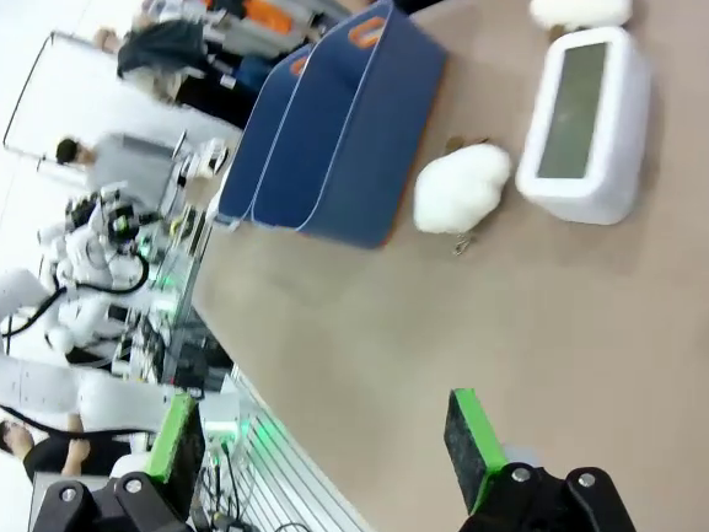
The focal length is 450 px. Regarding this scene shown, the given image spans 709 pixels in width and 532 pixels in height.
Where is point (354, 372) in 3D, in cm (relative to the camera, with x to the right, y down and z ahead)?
(0.0, 11.3, 46.2)

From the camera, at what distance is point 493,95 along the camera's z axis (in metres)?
0.395

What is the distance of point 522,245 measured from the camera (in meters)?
0.327

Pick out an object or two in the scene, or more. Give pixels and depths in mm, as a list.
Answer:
- plush cloud (462, 188): 341 mm

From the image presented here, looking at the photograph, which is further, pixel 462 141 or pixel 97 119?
pixel 97 119

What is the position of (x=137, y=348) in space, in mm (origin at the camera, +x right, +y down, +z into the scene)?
(-1503, 559, 2791)

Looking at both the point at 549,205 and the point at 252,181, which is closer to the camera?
the point at 549,205

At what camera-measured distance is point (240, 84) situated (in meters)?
2.263

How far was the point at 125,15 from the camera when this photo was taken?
2791 millimetres

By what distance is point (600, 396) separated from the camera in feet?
0.788

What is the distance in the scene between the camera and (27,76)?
2590mm

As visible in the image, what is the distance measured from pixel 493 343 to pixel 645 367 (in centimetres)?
12.4

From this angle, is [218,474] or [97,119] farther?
[97,119]

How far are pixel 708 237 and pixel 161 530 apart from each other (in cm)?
28.9

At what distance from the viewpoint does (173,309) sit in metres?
2.093

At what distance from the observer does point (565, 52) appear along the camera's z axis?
273 millimetres

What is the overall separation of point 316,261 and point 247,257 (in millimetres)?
295

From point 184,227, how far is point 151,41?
100.7 centimetres
